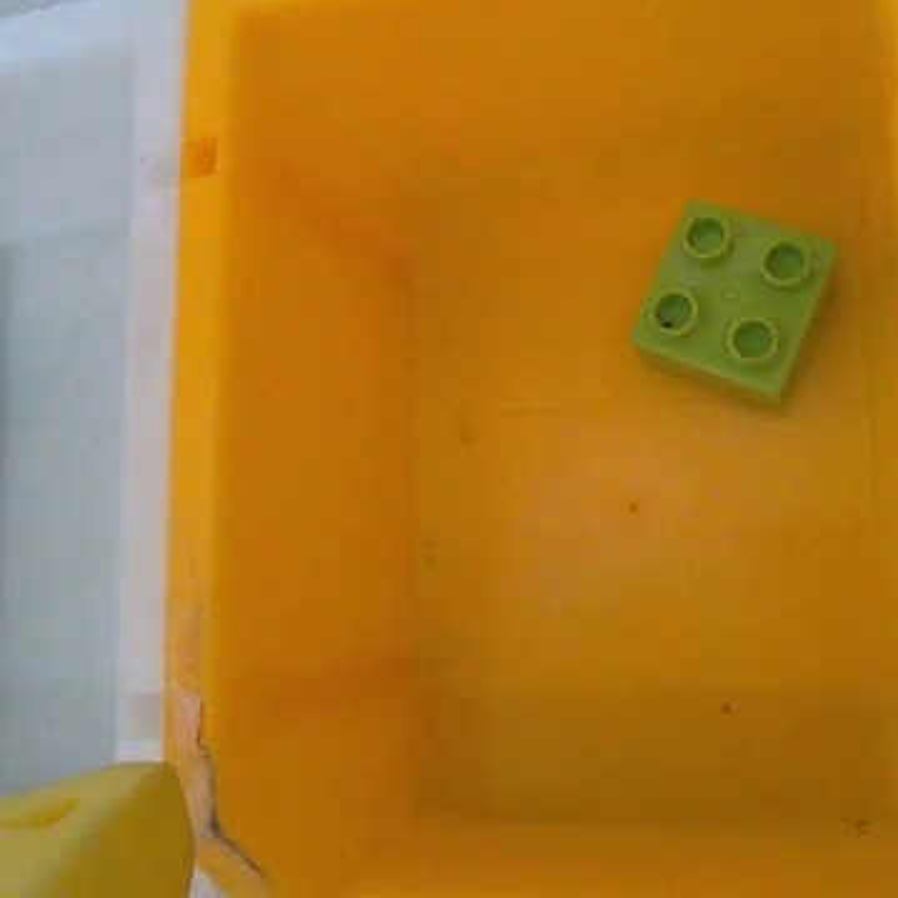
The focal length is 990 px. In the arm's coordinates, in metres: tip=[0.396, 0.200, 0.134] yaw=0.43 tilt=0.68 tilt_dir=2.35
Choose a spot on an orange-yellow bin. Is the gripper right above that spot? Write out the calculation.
Orange-yellow bin: pixel (571, 651)
Going straight down, the gripper lands at: (690, 702)
Offset right in the picture ≈ -0.025 m
Offset up in the picture ≈ 0.010 m
Picture right, in the arm's axes = (cos(yaw), sin(yaw)) = (cos(0.43), sin(0.43)) = (0.909, 0.417)
Picture up, in the arm's axes = (-sin(yaw), cos(yaw)) = (-0.417, 0.909)
Move = offset right * picture right + offset up * picture up = -0.025 * (0.909, 0.417) + 0.010 * (-0.417, 0.909) = (-0.027, -0.001) m
Target = tip + move = (0.396, 0.200) + (-0.027, -0.001) = (0.369, 0.199) m
Distance to move = sqrt((-0.027)^2 + (-0.001)^2) = 0.027 m
Lined up (within 0.02 m)? 0.027 >= 0.02, so no
